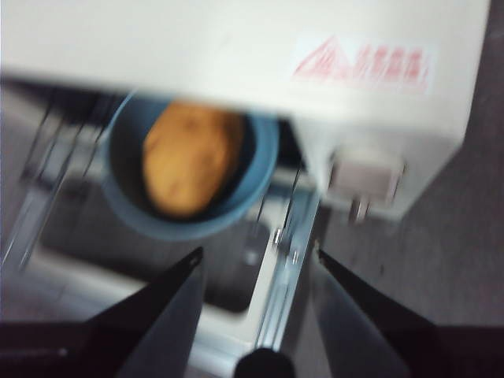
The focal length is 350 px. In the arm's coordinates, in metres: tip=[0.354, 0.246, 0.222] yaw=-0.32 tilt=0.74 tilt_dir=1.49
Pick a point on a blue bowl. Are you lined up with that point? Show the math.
Blue bowl: pixel (137, 113)
Where the gripper would land if lowered vertically: (302, 291)
Error right in the picture: about -0.104 m
Error up in the picture: about 0.115 m
Picture right, in the arm's axes = (cos(yaw), sin(yaw)) = (cos(-0.32), sin(-0.32)) = (0.949, -0.315)
Picture up, in the arm's axes = (-sin(yaw), cos(yaw)) = (0.315, 0.949)
Move = error right * picture right + error up * picture up = -0.104 * (0.949, -0.315) + 0.115 * (0.315, 0.949) = (-0.062, 0.142) m
New position = tip + move = (0.354, 0.246) + (-0.062, 0.142) = (0.292, 0.388) m
Distance to move = sqrt((-0.062)^2 + 0.142^2) = 0.155 m
Lined up (within 0.02 m)? 0.155 >= 0.02, so no
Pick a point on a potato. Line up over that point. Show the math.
Potato: pixel (193, 142)
Where the gripper would land if lowered vertically: (302, 291)
Error right in the picture: about -0.054 m
Error up in the picture: about 0.080 m
Picture right, in the arm's axes = (cos(yaw), sin(yaw)) = (cos(-0.32), sin(-0.32)) = (0.949, -0.315)
Picture up, in the arm's axes = (-sin(yaw), cos(yaw)) = (0.315, 0.949)
Move = error right * picture right + error up * picture up = -0.054 * (0.949, -0.315) + 0.080 * (0.315, 0.949) = (-0.026, 0.093) m
New position = tip + move = (0.354, 0.246) + (-0.026, 0.093) = (0.328, 0.339) m
Distance to move = sqrt((-0.026)^2 + 0.093^2) = 0.097 m
Lined up to begin with (within 0.02 m)? 0.097 >= 0.02, so no
